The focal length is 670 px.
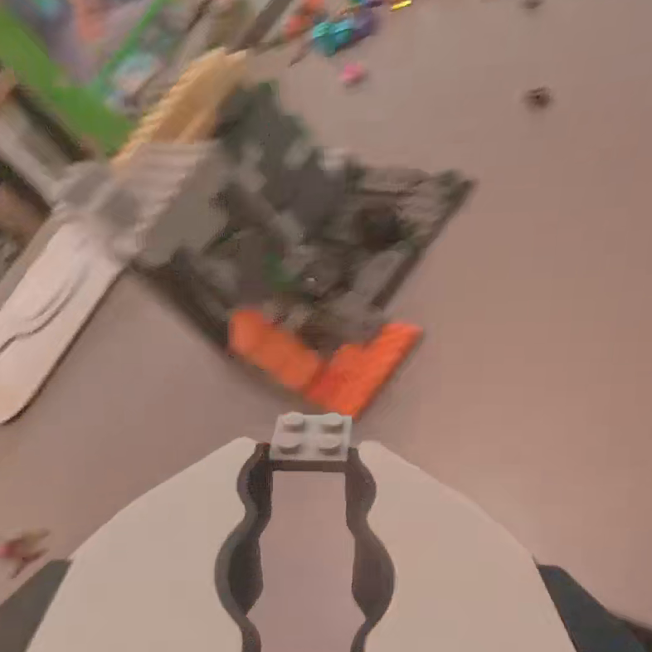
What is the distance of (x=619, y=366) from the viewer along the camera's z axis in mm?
226

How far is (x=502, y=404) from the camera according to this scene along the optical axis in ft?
0.795

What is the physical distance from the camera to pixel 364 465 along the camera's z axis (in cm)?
11.5

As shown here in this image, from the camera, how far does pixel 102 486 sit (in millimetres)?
355

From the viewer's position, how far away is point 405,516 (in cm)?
10.0

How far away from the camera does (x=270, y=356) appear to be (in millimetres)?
301

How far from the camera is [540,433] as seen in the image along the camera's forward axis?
0.225m

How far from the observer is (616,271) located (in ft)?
0.834
